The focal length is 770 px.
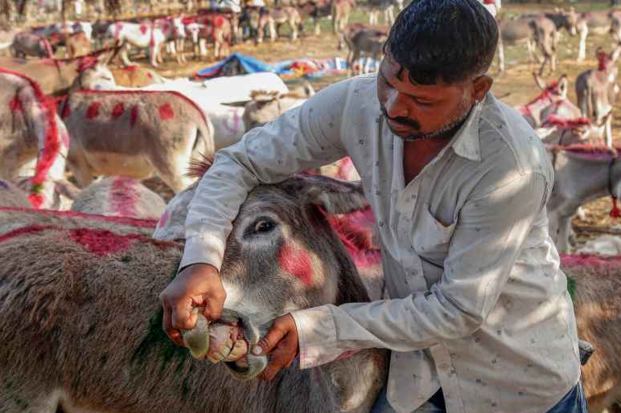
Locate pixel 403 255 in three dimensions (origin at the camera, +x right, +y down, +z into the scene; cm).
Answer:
(25, 13, 209)

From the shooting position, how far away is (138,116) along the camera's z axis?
9.12m

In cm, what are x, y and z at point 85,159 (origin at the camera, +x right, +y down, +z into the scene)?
(-274, -57, 944)

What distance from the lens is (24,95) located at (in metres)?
8.12

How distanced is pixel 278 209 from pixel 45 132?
623 centimetres

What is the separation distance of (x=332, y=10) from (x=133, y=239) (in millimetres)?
29271

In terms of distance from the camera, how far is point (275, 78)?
1327 centimetres

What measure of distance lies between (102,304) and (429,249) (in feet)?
4.25

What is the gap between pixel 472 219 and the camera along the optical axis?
6.30 feet

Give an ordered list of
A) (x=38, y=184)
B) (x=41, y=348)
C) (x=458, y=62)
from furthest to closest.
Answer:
(x=38, y=184), (x=41, y=348), (x=458, y=62)

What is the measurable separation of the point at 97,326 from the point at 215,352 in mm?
1040

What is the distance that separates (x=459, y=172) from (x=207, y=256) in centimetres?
69

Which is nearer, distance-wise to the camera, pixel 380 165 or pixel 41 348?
pixel 380 165

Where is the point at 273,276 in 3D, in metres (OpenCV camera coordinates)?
(-0.10, 0.20, 2.22)

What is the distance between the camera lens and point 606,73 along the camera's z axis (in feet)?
47.1

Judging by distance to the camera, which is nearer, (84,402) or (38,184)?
(84,402)

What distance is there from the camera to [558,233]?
7.87 meters

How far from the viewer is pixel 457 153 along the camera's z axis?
6.32 feet

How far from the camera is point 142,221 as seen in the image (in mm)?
3651

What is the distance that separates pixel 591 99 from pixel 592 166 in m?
6.69

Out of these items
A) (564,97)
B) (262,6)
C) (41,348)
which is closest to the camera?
(41,348)

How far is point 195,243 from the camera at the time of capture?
206 cm

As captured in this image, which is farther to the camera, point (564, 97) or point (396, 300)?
point (564, 97)
